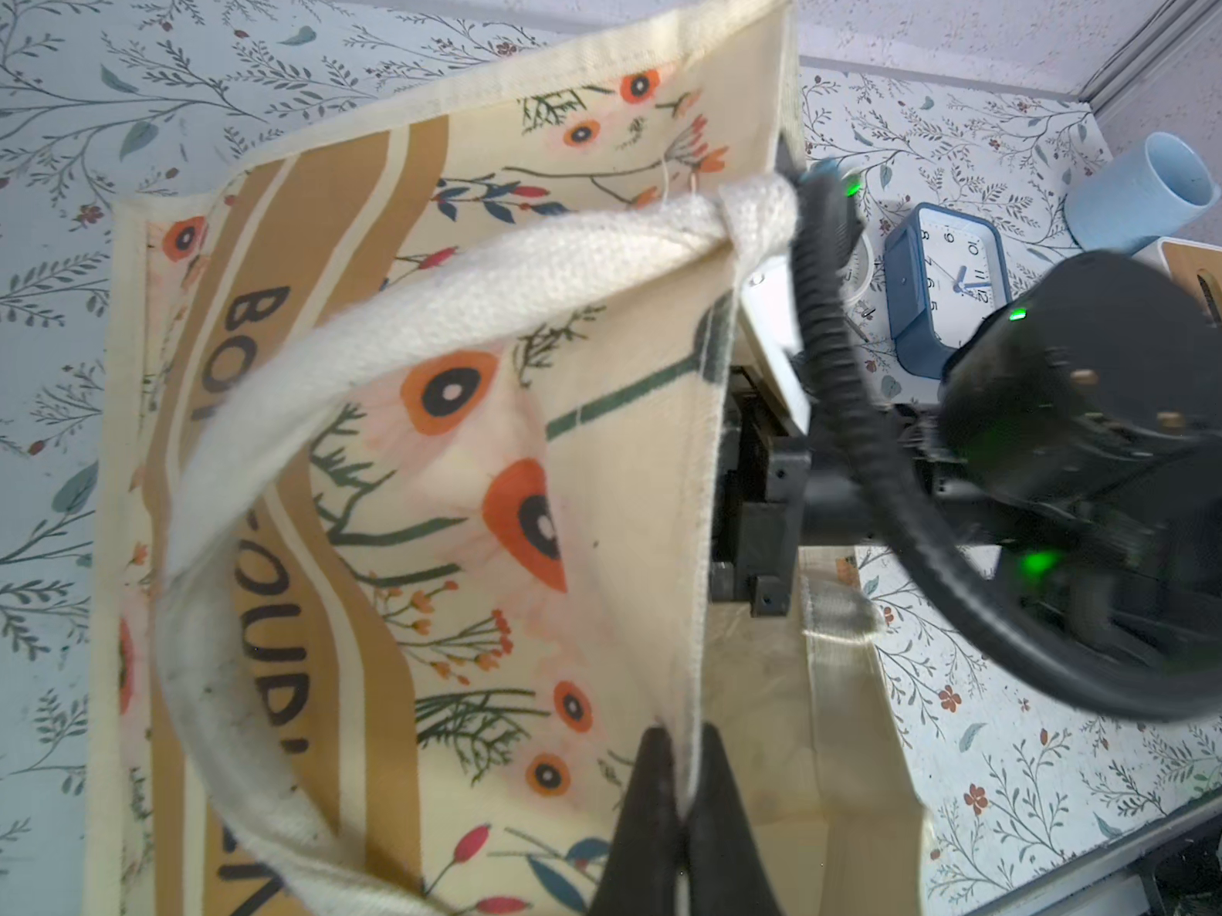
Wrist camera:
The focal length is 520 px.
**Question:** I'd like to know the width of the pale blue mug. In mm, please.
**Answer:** 89 mm or so.

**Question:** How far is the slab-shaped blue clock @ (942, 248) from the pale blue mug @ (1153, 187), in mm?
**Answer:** It's about 256 mm.

